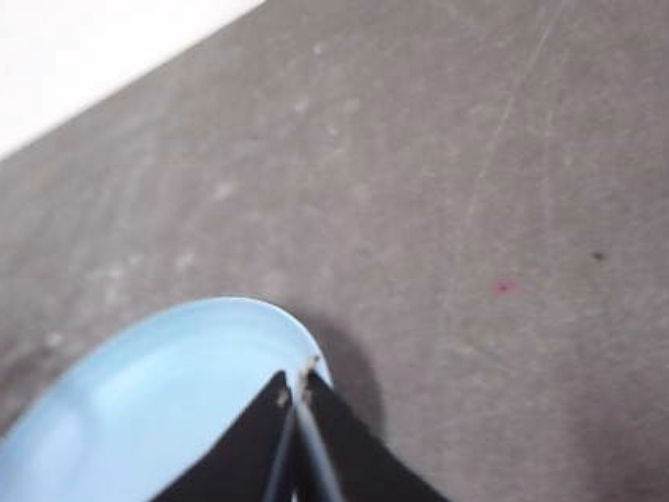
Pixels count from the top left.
In this wrist-cam shot, should you move up or down to point straight at the blue plate near column 136, row 412?
(A) down
(B) up
=> A
How big is the sideways gap from the hand to the blue plate near column 136, row 412, and which way?
(A) 78 millimeters left
(B) 78 millimeters right
=> A
how far forward must the claw go to be level with the blue plate near column 136, row 412
(A) 124 millimeters
(B) 184 millimeters
=> B
